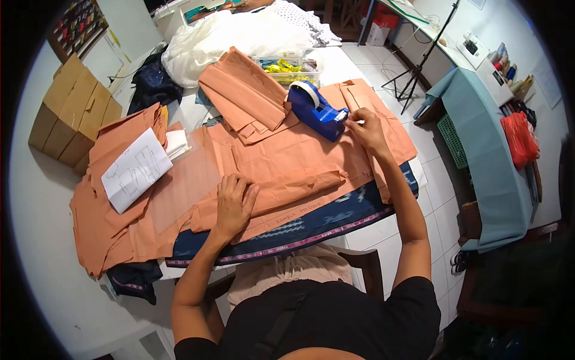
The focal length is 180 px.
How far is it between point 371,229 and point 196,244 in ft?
3.399

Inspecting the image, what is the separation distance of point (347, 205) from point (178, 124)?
20.39 inches

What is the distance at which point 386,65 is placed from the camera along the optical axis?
1.553m

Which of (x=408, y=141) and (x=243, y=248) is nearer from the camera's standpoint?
(x=243, y=248)

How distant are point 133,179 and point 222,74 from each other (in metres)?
0.384

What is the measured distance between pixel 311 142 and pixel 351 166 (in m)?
0.113

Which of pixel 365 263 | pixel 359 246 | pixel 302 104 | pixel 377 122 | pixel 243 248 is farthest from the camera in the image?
pixel 359 246

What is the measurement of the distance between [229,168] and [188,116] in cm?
24.0

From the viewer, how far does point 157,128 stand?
1.338 ft

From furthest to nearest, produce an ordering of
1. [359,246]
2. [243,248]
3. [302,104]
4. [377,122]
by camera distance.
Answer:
[359,246]
[302,104]
[243,248]
[377,122]

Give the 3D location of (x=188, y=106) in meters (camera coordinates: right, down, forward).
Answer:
(-0.329, -0.232, 0.483)

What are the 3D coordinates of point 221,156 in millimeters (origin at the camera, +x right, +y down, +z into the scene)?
(-176, -59, 431)

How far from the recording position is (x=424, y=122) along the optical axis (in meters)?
1.258

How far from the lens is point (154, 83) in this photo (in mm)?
448

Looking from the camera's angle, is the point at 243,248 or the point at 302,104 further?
the point at 302,104

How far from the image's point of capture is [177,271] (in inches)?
13.94

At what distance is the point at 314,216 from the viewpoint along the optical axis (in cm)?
39.4

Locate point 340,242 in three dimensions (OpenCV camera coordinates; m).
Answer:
(0.306, 0.387, 1.080)

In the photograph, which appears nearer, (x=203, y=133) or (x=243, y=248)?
(x=243, y=248)

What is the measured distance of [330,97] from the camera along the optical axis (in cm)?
49.5

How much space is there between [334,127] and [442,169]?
1502mm

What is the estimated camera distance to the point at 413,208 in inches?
12.77

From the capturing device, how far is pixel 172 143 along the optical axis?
426mm
